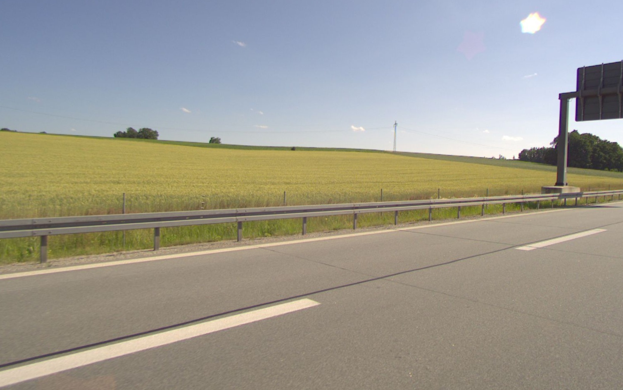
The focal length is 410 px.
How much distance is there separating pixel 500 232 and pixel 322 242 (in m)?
5.53

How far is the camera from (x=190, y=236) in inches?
443

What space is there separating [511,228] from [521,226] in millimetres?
947

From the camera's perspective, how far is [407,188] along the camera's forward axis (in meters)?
41.9

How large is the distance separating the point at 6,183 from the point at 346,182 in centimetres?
3024

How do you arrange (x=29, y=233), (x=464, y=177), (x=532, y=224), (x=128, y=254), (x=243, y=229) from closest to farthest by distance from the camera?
(x=29, y=233), (x=128, y=254), (x=243, y=229), (x=532, y=224), (x=464, y=177)

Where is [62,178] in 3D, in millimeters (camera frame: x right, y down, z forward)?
(-18853, -1192, 31757)

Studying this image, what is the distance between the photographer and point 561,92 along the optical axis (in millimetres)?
30758

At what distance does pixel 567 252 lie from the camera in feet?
27.5

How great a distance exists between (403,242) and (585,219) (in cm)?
987

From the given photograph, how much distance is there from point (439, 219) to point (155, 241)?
10.2 meters

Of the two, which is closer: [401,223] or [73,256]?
[73,256]

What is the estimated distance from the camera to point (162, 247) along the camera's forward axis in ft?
30.8

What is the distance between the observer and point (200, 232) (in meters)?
11.4

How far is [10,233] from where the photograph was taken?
7213 mm

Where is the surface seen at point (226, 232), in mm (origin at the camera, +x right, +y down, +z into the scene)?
(-2405, 1022, 11790)

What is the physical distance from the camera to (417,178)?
56289 millimetres

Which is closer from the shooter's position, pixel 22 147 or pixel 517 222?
pixel 517 222

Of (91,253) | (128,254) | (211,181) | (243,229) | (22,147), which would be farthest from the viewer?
(22,147)

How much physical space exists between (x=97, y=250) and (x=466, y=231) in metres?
9.59

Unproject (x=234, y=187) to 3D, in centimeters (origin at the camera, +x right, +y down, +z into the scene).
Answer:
(-604, -55, 3260)

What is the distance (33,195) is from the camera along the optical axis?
22366 millimetres

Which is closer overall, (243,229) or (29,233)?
(29,233)
